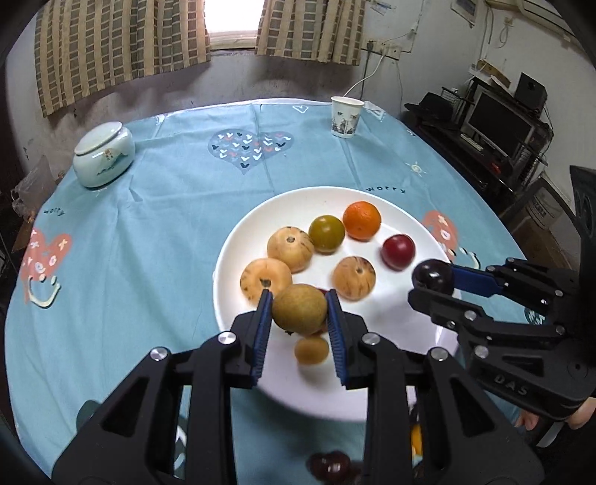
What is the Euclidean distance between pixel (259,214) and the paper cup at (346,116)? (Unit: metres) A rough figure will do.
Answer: approximately 0.32 m
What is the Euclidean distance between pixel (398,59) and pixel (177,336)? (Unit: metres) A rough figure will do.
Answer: approximately 1.44 m
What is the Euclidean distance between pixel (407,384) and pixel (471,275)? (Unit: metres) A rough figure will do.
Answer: approximately 0.11 m
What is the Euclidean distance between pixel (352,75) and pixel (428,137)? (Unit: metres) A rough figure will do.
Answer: approximately 0.51 m
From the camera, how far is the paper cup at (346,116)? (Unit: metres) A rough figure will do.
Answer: approximately 0.42 m
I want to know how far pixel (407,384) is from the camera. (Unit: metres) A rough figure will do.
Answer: approximately 0.06 m
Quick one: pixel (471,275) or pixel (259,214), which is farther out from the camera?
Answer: pixel (259,214)
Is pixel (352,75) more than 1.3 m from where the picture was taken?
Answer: no
